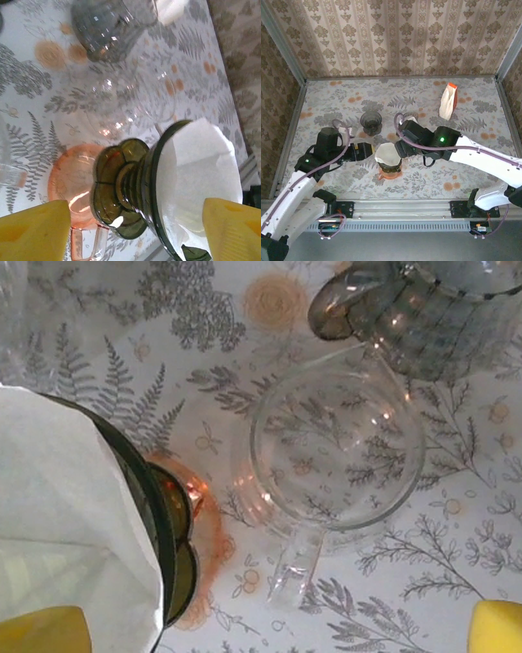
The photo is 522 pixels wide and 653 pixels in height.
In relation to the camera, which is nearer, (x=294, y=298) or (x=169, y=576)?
(x=169, y=576)

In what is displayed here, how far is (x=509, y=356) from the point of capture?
32.1 cm

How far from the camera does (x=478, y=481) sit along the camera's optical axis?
31.1cm

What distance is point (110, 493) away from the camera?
14.4 centimetres

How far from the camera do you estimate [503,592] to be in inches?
11.89

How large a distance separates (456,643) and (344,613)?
6.9cm

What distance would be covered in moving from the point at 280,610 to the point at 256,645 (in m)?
0.024

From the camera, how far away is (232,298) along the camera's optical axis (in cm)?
33.3

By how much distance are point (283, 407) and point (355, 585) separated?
0.118 m

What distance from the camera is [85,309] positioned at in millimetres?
335

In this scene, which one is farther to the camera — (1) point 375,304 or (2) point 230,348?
(2) point 230,348

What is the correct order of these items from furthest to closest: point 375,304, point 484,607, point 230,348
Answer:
point 230,348, point 375,304, point 484,607

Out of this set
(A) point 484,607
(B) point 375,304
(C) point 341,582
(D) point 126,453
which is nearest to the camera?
(A) point 484,607

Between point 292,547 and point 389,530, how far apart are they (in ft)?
0.198

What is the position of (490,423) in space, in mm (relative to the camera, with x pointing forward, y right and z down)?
(316, 146, -21)

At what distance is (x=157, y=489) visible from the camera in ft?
0.508

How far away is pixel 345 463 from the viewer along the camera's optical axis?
1.035ft

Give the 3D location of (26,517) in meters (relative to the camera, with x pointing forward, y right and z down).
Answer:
(0.161, -0.074, 0.019)

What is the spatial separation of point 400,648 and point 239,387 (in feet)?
0.613

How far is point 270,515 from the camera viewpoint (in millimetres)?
313

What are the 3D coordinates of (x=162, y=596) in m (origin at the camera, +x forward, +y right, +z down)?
(0.141, -0.027, 0.038)

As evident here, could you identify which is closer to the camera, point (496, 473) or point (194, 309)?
point (496, 473)

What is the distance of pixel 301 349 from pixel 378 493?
0.104m
